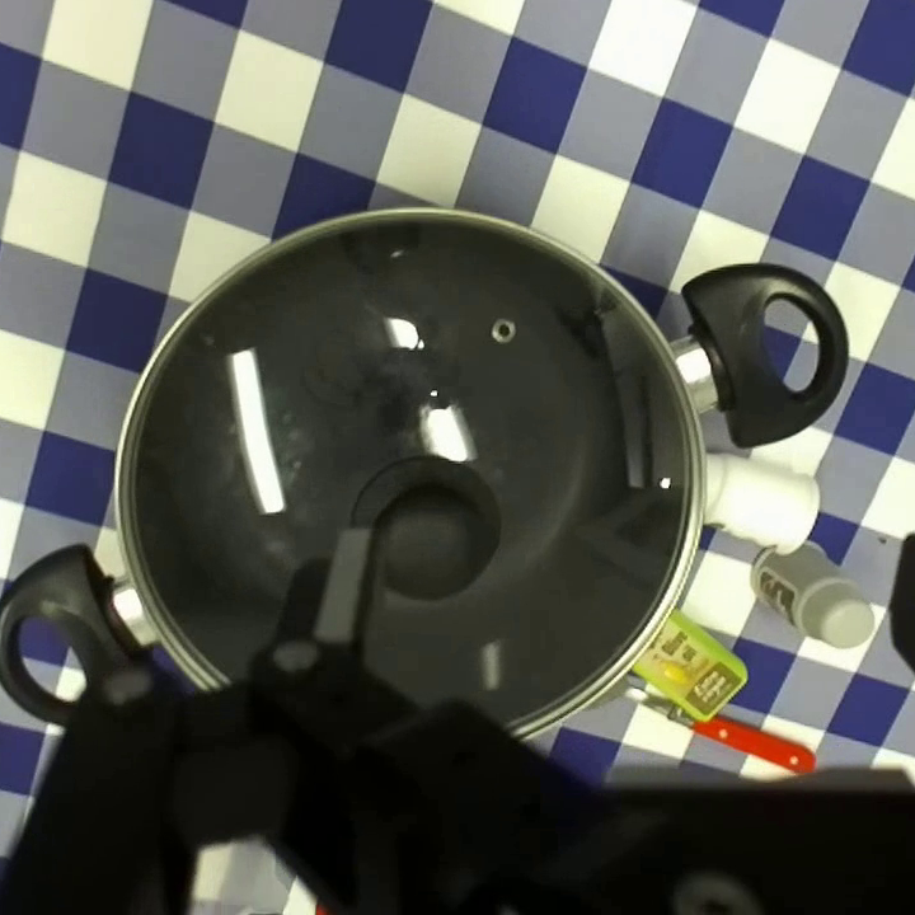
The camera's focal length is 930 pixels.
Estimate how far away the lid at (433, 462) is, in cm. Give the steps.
Physical size ≈ 23.7 cm
Edge pixels: (128, 417), (694, 502)
Size in pixels = sqrt((694 - 128)^2 + (502 - 417)^2) = 572 px
Depth = focal length * physical size / size in pixels = 930 * 23.7 / 572 = 38.5 cm
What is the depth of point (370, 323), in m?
0.373
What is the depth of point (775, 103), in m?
0.465
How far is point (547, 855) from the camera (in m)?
0.079
